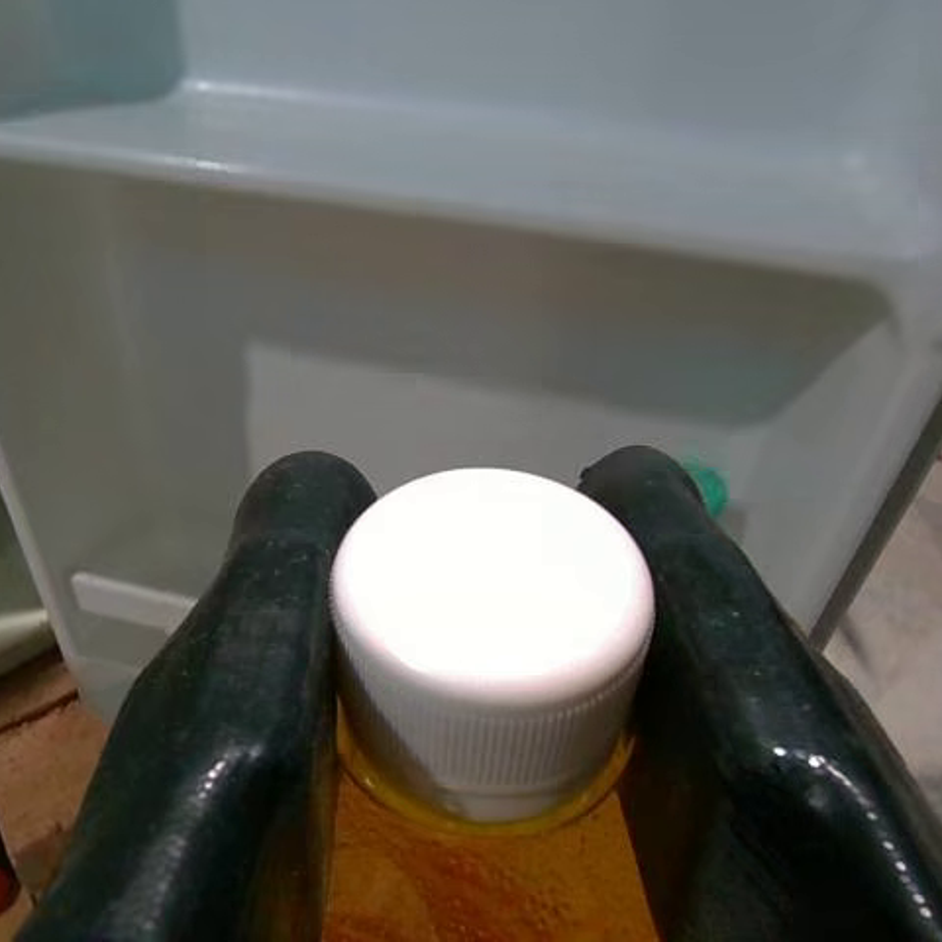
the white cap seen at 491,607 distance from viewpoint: 65 mm
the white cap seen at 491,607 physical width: 25 mm
